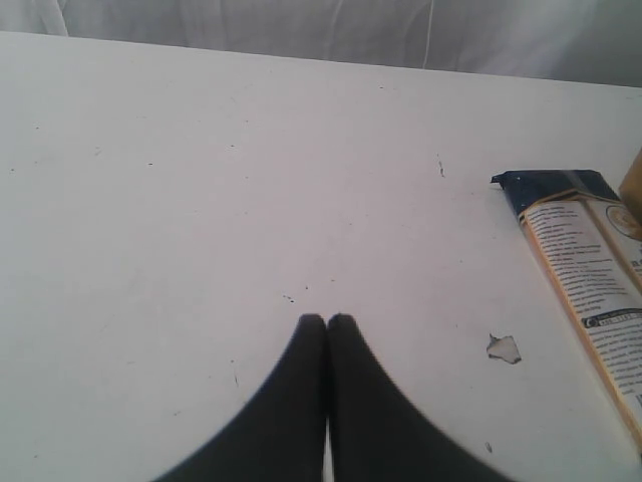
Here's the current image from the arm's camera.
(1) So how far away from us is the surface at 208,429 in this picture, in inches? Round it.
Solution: Approximately 10 inches.
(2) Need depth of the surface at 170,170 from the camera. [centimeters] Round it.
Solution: Approximately 45 centimeters.
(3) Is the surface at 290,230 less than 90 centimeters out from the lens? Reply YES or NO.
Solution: YES.
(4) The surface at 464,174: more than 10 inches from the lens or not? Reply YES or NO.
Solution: YES.
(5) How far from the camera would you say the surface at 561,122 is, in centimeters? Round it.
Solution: Approximately 59 centimeters.
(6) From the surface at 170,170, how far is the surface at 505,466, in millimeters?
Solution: Approximately 345 millimeters.
